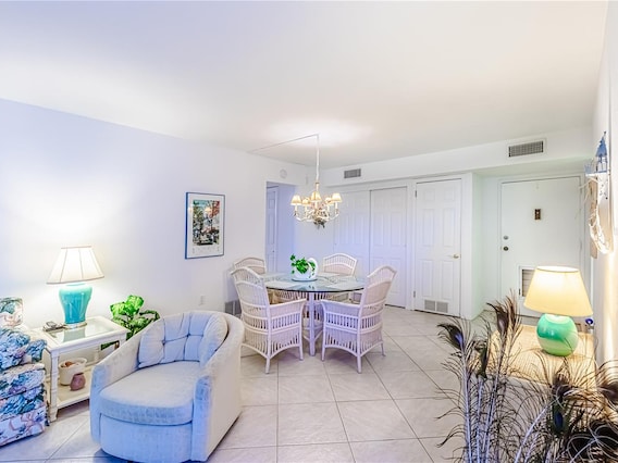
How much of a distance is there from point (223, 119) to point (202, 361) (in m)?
2.33

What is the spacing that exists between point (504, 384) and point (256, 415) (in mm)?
1811

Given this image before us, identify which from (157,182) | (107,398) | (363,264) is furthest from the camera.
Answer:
(363,264)

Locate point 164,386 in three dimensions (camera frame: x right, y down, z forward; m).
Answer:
(-0.91, 0.97, 1.95)

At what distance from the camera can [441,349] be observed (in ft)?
11.8

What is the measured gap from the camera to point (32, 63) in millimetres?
2135

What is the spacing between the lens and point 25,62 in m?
2.12

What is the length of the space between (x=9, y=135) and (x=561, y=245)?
21.4 feet

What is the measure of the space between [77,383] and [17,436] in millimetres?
523

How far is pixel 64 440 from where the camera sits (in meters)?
2.06

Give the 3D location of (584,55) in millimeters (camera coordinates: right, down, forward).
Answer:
(1809, -1153, 2077)

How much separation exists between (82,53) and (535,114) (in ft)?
12.7

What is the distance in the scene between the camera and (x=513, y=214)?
4826 millimetres

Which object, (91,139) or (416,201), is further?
(416,201)

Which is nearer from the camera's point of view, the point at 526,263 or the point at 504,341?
the point at 504,341

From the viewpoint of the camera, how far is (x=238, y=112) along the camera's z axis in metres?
3.04

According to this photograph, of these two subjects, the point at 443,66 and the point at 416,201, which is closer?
the point at 443,66

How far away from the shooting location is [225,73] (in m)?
2.27

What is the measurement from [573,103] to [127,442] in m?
4.33

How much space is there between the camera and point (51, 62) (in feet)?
6.98

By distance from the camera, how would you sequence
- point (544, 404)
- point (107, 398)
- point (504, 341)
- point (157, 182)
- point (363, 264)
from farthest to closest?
point (363, 264), point (157, 182), point (107, 398), point (504, 341), point (544, 404)

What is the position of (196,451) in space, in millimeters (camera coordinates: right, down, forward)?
(-649, 1269, 1791)

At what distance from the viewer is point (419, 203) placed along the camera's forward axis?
5148 millimetres
